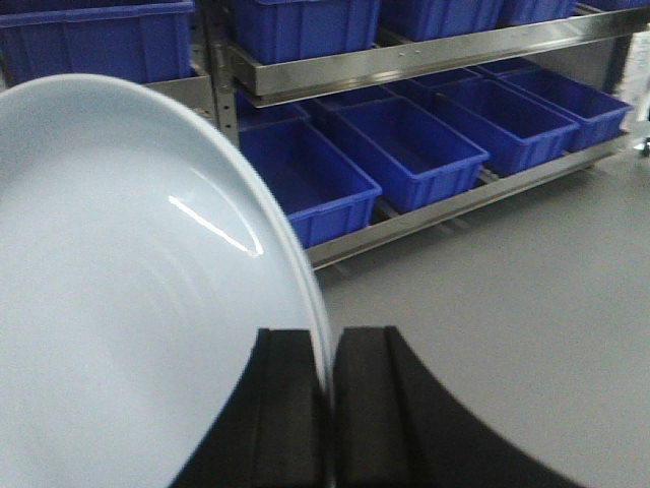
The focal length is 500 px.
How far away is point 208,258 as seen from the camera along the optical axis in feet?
0.607

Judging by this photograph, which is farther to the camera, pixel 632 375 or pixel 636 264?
pixel 636 264

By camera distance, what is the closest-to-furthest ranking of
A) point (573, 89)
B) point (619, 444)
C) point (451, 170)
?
point (619, 444) → point (451, 170) → point (573, 89)

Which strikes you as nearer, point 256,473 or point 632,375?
point 256,473

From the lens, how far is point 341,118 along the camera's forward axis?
183.6cm

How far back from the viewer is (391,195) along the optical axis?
172.9 cm

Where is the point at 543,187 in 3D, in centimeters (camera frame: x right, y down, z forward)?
(102.1, -18.5, 235.1)

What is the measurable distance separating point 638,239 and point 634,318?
516 millimetres

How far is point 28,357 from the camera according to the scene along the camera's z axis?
0.650ft

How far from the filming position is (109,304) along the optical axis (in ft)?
0.616

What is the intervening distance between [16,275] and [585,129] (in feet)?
7.443

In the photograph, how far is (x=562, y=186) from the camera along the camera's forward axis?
2.366 m

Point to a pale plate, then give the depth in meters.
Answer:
[133,285], 0.183 meters

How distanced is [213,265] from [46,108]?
0.077 metres

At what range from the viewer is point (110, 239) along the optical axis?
0.610 feet

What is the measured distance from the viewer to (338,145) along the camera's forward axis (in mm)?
1891

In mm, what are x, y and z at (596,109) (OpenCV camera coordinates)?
(1262, -547, 2348)
